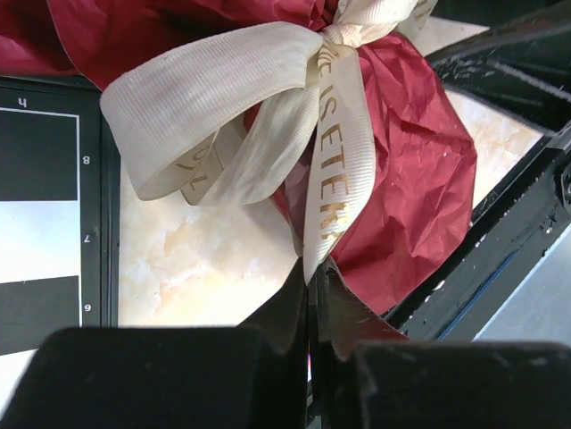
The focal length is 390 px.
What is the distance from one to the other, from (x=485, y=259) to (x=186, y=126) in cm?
37.2

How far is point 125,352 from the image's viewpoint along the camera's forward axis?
0.034 m

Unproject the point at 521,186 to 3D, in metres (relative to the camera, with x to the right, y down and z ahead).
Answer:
(0.246, -0.029, 0.381)

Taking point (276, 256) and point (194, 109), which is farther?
point (276, 256)

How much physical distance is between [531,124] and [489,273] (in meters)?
0.248

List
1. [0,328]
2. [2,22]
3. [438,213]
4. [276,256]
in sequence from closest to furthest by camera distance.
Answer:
[2,22] < [0,328] < [438,213] < [276,256]

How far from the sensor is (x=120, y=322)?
22.2 cm

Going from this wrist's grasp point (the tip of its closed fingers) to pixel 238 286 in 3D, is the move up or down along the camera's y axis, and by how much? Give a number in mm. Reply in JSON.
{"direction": "down", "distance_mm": 27}

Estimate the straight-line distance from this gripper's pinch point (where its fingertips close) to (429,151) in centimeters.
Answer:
9.2

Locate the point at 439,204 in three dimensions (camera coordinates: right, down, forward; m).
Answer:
(0.084, -0.006, 0.204)

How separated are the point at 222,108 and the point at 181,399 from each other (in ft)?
0.290

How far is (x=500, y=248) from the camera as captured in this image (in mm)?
393

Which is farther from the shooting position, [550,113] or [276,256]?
[276,256]

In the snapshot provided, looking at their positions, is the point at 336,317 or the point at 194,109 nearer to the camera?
the point at 336,317

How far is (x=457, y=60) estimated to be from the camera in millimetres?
184

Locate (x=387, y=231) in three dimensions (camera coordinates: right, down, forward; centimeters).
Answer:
(5.2, 0.9, 19.3)

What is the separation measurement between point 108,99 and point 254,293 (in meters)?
0.175

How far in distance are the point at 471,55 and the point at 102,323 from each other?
8.75 inches

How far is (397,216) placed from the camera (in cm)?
19.3

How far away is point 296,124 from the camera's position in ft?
0.418

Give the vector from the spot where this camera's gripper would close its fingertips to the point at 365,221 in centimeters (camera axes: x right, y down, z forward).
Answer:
(2.7, -1.6, 3.7)

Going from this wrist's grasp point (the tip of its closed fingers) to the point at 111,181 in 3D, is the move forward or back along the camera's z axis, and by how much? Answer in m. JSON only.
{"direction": "forward", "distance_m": 0.026}

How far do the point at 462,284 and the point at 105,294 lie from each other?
32.9 cm

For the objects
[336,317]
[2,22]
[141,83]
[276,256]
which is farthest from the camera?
[276,256]

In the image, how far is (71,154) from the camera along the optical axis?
165 millimetres

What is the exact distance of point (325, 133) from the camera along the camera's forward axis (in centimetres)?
12.0

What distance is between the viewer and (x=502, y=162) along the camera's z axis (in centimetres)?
35.1
